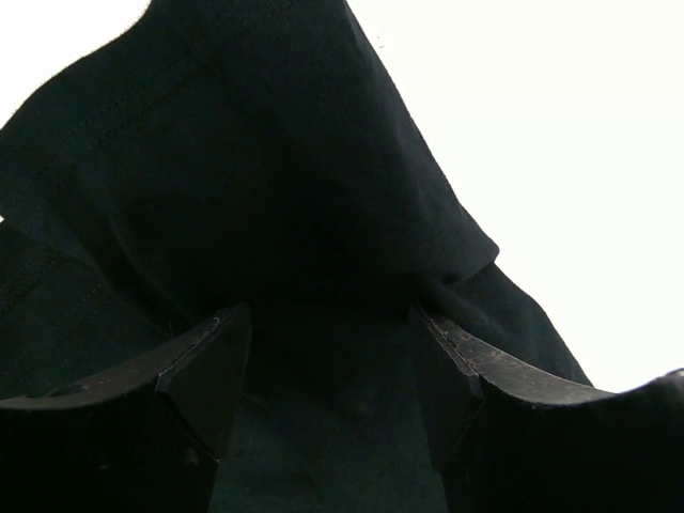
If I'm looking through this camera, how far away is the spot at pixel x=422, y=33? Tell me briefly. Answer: I'd estimate 13.4cm.
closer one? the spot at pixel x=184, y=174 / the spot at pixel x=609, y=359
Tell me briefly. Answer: The spot at pixel x=184, y=174 is closer to the camera.
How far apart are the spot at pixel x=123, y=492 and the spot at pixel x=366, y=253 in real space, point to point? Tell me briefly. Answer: Just about 9.6cm.
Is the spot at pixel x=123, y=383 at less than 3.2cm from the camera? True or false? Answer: False.
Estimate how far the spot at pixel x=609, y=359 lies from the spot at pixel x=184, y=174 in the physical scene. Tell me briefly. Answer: Approximately 19.1cm.
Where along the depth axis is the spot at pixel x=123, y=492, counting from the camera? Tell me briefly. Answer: The depth is 6.9cm.
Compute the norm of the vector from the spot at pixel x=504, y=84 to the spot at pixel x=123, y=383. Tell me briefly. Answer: Somewhere around 14.3cm.
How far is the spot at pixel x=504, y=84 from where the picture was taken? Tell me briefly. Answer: It's 14.2cm away.
